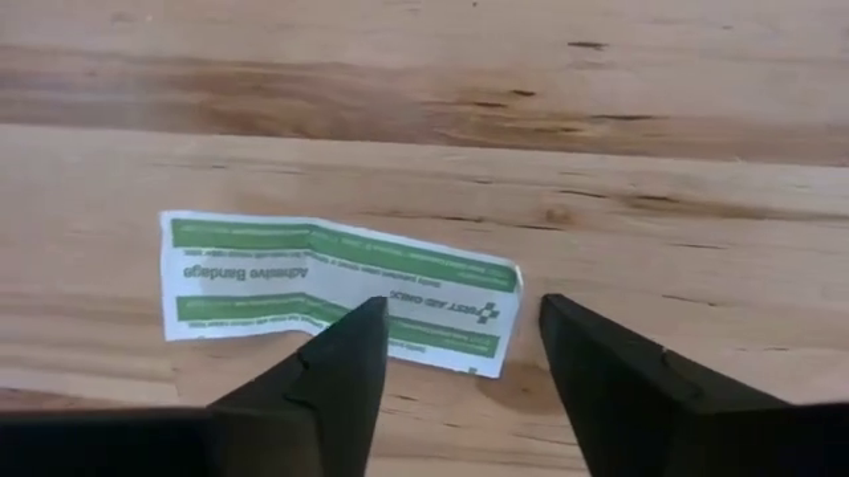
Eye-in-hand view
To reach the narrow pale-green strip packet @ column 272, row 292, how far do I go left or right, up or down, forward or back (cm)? 5.3 centimeters left / 0.2 centimeters up / 0.6 centimeters forward
